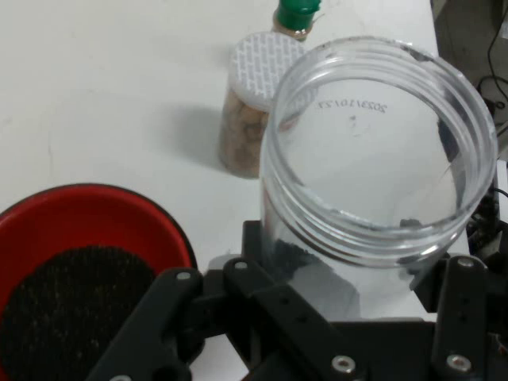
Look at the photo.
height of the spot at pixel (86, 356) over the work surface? Around 35 millimetres
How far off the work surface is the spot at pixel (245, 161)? Around 26 millimetres
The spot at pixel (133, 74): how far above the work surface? Around 0 millimetres
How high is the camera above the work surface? Around 389 millimetres
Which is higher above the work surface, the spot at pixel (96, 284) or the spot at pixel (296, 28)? The spot at pixel (296, 28)
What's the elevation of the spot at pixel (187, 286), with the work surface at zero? Around 256 millimetres
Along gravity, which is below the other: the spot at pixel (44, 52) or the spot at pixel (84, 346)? The spot at pixel (44, 52)
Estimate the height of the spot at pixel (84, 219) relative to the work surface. Around 34 millimetres
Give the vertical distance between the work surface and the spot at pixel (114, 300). Around 23 millimetres
